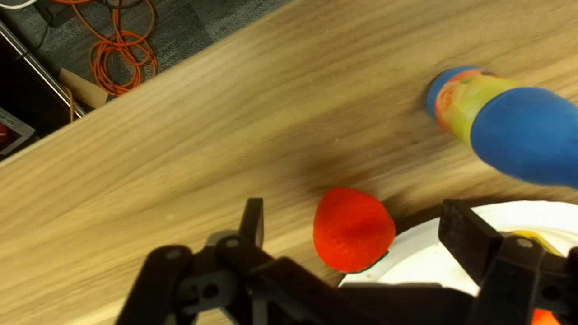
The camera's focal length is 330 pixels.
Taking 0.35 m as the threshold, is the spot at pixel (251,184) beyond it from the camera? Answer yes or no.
No
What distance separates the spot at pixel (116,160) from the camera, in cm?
Roughly 19.3 cm.
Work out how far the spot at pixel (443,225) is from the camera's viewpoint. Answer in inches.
The spot at pixel (443,225) sits about 6.2 in away.
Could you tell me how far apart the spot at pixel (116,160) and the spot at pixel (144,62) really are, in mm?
Somewhere around 1174 mm.
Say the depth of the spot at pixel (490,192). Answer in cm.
About 19.9 cm.
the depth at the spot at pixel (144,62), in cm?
Close to 121.7 cm.
